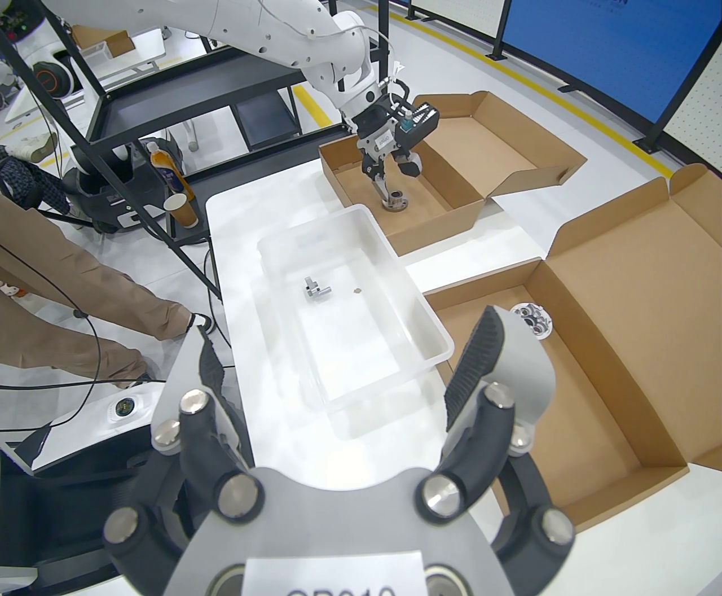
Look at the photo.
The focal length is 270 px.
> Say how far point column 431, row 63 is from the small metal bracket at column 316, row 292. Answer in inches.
97.7 in.
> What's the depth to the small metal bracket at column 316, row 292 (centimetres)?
47.7 cm.
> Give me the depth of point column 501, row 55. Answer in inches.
76.6 in.
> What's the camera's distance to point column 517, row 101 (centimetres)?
169.3 cm.
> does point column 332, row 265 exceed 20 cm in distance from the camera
Yes.
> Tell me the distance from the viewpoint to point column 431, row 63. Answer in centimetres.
202.0 cm.
